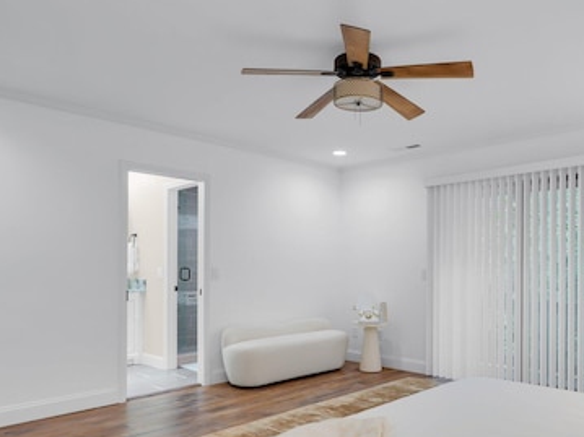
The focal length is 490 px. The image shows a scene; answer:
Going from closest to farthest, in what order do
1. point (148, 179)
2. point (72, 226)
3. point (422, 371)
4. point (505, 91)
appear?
point (505, 91)
point (72, 226)
point (422, 371)
point (148, 179)

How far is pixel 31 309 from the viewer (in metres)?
4.23

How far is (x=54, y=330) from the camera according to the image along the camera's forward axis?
14.2ft

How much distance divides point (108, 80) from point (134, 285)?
3.40m

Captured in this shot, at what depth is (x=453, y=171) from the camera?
5.42m

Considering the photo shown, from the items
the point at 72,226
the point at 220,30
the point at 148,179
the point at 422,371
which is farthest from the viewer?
the point at 148,179

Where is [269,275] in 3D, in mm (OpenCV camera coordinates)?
(-238, 686, 5837)

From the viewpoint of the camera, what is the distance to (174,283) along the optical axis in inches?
240

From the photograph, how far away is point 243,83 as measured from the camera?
375 cm

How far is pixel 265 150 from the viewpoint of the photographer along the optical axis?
579cm

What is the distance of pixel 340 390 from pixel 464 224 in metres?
2.21

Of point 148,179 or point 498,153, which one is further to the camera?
point 148,179

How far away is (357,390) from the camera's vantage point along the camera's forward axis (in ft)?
15.4

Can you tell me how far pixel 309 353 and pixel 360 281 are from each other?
4.43 feet

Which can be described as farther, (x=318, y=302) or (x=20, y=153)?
(x=318, y=302)

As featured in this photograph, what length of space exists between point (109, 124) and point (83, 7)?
2009 millimetres

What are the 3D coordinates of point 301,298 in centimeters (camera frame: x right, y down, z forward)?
(15, 101, 612)

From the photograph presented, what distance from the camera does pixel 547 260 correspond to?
4.44 metres

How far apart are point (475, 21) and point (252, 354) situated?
11.9 ft

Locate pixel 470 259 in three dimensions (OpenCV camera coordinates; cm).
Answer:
(195, 44, 510)

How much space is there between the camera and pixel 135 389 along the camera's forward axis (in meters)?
5.15

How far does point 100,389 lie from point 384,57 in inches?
144

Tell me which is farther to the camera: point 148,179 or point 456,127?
point 148,179
